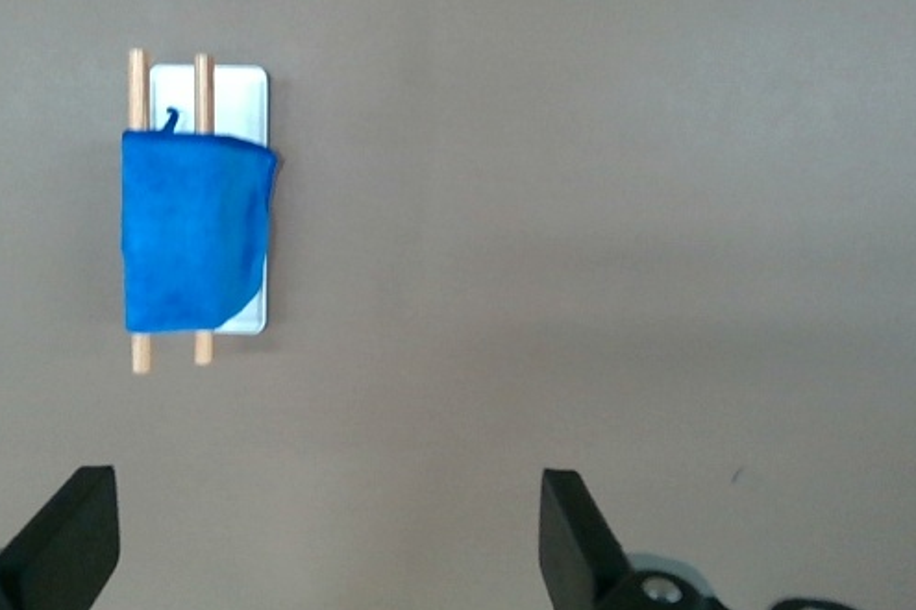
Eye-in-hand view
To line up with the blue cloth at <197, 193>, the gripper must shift left.
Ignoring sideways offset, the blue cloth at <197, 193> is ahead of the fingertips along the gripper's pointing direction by 385 mm.
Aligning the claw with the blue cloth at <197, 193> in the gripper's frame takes 124 mm to the left and 66 mm up.
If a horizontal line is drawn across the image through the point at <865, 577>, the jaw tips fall above it.
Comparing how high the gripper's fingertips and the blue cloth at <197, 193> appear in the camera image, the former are lower.
